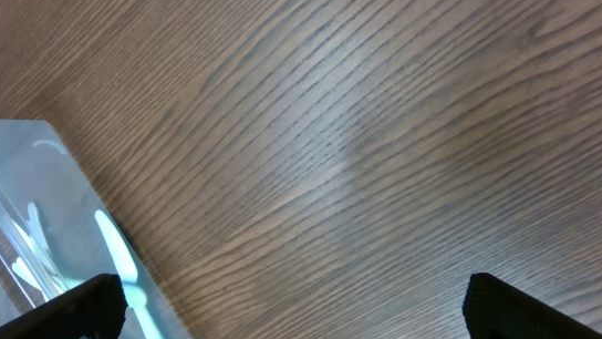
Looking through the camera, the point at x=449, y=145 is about 26 centimeters away.
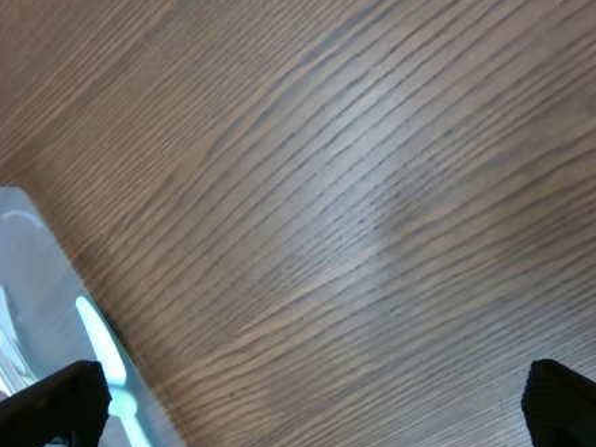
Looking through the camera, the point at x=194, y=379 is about 34 centimeters away.
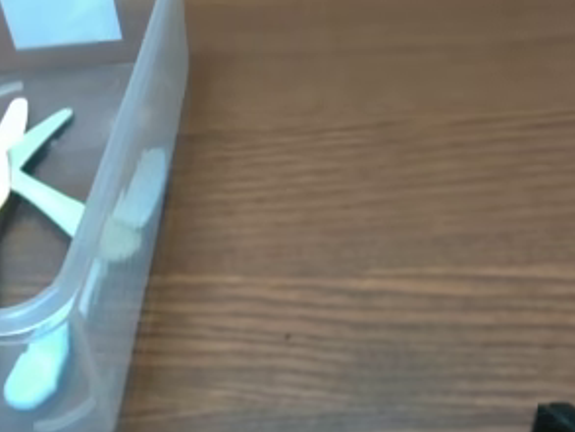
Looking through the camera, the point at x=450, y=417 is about 25 centimeters away.
